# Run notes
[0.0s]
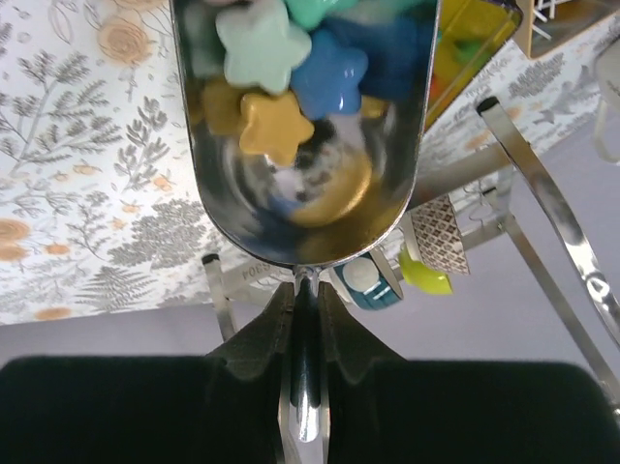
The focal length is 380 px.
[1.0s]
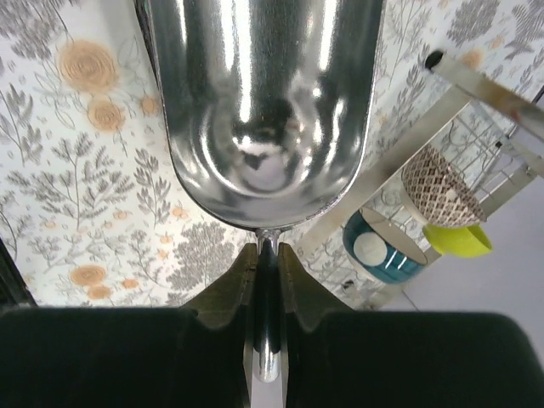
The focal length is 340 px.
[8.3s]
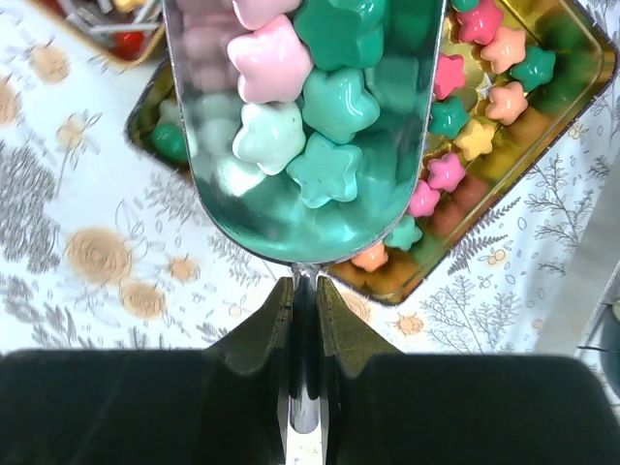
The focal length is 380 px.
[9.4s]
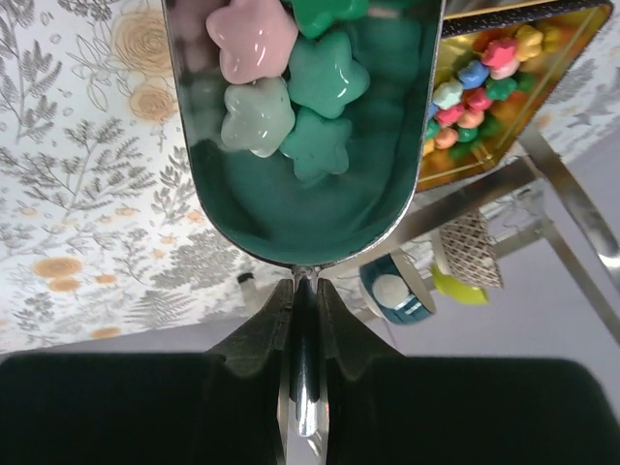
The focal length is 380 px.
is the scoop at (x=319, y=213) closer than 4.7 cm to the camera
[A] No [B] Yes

A

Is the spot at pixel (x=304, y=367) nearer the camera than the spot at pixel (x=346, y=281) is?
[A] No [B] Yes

B

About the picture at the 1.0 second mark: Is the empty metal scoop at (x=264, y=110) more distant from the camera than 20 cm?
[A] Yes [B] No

B

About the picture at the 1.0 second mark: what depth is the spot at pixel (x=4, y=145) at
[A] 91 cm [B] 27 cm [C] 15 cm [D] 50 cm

B

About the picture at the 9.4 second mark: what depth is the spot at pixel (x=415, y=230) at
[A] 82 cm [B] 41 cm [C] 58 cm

B

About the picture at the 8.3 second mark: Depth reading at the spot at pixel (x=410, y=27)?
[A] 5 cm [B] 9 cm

B

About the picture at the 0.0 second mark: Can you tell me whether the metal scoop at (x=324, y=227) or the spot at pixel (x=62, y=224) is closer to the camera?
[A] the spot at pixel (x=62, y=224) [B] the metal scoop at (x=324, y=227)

B

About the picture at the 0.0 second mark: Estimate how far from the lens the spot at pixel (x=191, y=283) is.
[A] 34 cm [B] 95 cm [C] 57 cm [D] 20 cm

C

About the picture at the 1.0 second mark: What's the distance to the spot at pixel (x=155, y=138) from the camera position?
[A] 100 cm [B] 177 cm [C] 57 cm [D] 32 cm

D

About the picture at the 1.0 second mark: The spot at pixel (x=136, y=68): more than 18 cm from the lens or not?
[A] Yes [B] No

A

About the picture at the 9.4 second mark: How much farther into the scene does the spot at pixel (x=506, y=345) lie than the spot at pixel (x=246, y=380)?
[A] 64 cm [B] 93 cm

A

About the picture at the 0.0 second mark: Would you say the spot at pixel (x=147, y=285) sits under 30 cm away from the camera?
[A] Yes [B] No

B

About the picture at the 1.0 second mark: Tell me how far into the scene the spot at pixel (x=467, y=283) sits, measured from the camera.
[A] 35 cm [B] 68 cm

B

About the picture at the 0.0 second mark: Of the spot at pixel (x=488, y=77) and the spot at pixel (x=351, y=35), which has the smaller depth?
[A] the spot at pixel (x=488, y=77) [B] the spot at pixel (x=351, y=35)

B

